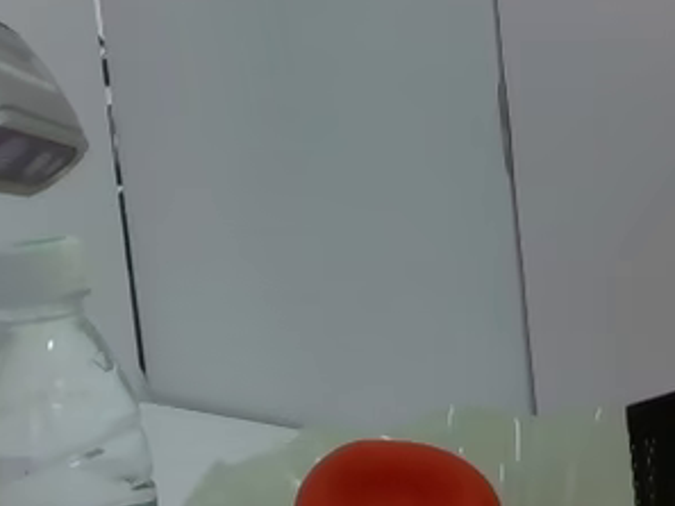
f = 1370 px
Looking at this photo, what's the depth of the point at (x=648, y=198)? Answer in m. Close to 0.666m.
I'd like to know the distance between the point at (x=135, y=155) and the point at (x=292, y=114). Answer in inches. About 7.4in.
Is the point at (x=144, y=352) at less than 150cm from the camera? Yes.
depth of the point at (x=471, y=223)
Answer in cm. I'd estimate 76.0cm.
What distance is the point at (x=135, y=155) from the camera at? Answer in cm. Estimated at 100.4cm.
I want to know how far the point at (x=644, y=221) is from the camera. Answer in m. It's about 0.671m away.
